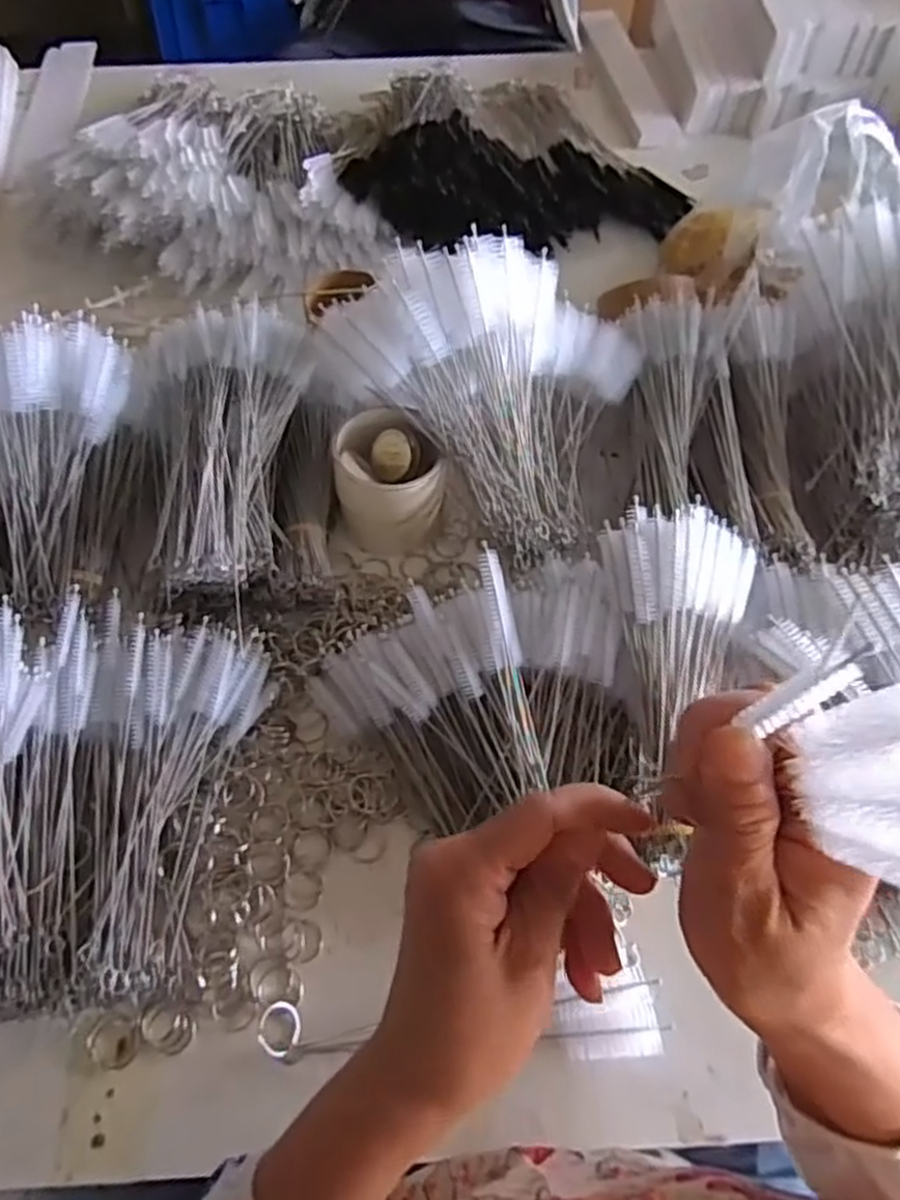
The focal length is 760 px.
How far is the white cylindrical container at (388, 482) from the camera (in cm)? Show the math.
Opposite edges: (388, 409), (388, 558)
True size ≈ 11.2 cm
Size in the image = 558 - 409 = 149 px
Depth = focal length × true size / size in the image = 760 × 11.2 / 149 = 57.1 cm
